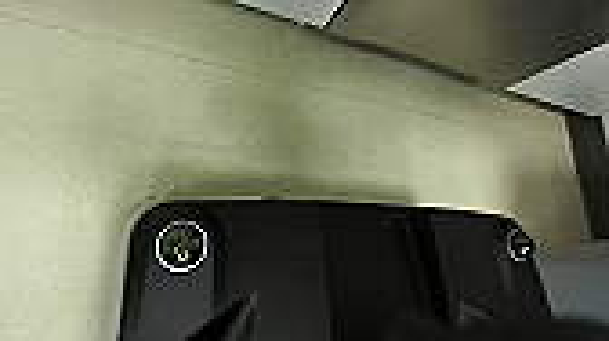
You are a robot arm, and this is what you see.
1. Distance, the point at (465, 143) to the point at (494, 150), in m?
Approximately 0.131 m.
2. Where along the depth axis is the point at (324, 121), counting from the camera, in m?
I'd say 0.814 m.
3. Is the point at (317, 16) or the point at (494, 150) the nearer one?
The point at (317, 16), I think.
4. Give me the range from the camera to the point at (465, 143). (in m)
Somewhere near 1.018 m.
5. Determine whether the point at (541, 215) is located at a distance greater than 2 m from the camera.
no
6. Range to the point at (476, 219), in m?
Somewhere near 0.554 m.
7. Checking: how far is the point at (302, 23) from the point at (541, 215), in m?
Close to 0.988 m.
